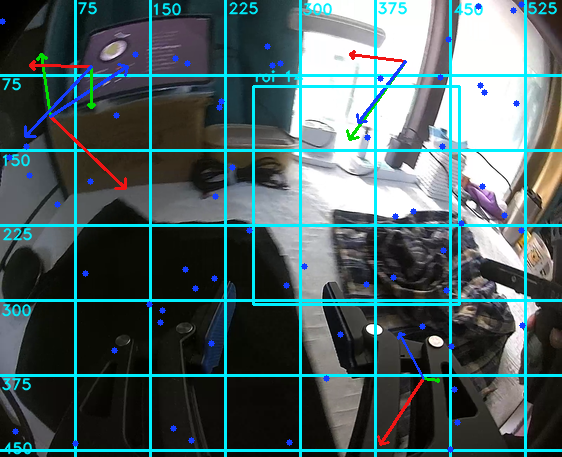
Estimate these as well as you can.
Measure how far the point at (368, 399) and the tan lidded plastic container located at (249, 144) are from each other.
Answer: The distance separating the point at (368, 399) and the tan lidded plastic container located at (249, 144) is roughly 13.4 inches.
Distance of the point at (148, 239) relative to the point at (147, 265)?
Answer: The vector from the point at (147, 265) to the point at (148, 239) has a length of 1.3 inches.
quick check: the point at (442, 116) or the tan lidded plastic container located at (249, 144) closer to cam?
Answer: Of the point at (442, 116) and the tan lidded plastic container located at (249, 144), the one in front from the camera's view is the tan lidded plastic container located at (249, 144).
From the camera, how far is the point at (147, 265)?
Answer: The point at (147, 265) is at a depth of 7.1 inches.
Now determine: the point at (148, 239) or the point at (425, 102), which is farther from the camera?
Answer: Seen from the camera, of the point at (148, 239) and the point at (425, 102) the further one is the point at (425, 102).
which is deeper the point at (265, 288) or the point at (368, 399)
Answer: As for the point at (265, 288) and the point at (368, 399), the farther away is the point at (265, 288).
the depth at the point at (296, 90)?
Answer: The point at (296, 90) lies at roughly 13.7 inches from the camera.
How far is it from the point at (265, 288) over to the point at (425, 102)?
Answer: Between the point at (265, 288) and the point at (425, 102), the distance is 23.2 inches.
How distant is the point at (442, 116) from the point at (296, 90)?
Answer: The distance separating the point at (296, 90) and the point at (442, 116) is roughly 18.3 inches.
